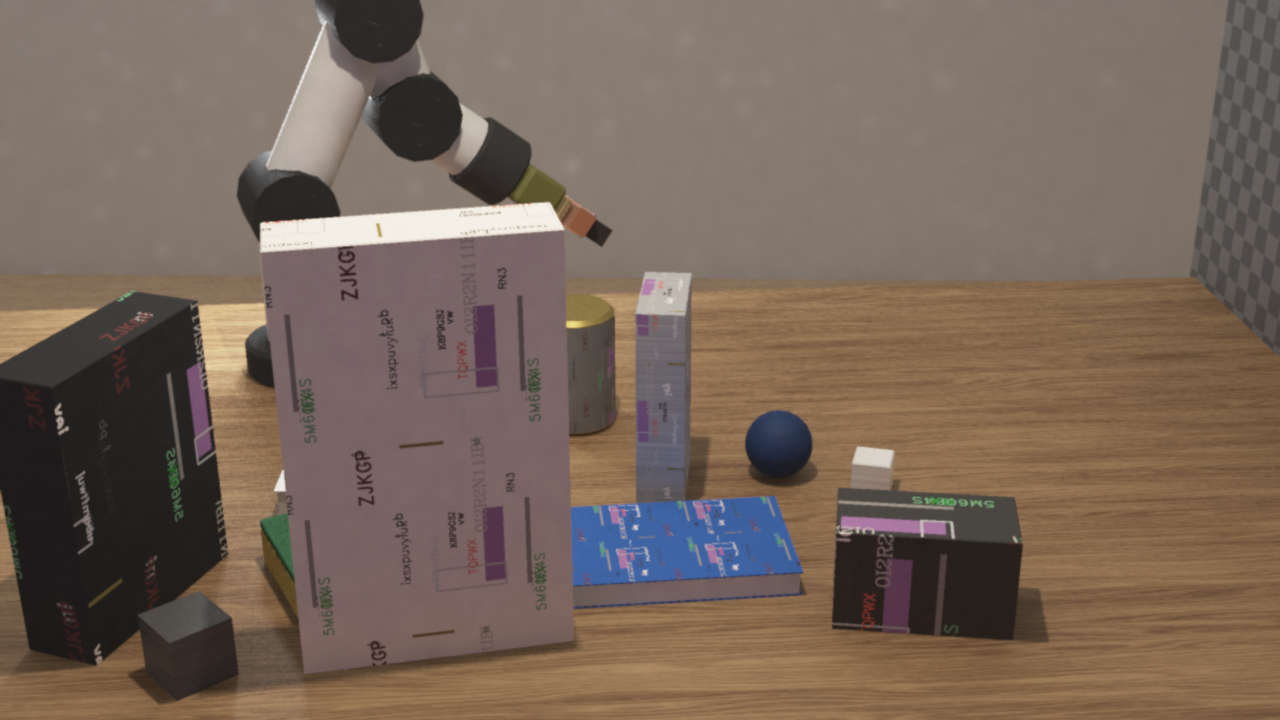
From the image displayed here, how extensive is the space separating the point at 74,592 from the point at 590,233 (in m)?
0.67

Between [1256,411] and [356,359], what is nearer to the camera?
[356,359]

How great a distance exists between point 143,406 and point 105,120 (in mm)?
3416

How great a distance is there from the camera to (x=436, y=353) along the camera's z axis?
104.1 centimetres

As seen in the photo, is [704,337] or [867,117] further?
[867,117]

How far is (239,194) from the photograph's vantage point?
1.53 meters

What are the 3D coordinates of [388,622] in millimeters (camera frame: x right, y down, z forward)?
(-171, 179, 1112)

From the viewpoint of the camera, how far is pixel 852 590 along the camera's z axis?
3.767 ft

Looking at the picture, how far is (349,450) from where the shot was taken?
1055mm

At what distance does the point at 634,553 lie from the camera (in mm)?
1222

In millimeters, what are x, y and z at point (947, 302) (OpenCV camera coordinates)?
(328, -61, 1739)

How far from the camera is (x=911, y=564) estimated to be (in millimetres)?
1134

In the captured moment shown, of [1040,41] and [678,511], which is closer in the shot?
[678,511]

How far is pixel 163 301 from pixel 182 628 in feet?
0.79

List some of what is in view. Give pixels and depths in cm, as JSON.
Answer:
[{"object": "box", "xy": [109, 473], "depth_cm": 110.8}]

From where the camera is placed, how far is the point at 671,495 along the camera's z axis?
4.312 ft

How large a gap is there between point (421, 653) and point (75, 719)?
0.751ft

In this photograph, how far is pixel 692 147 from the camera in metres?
4.29
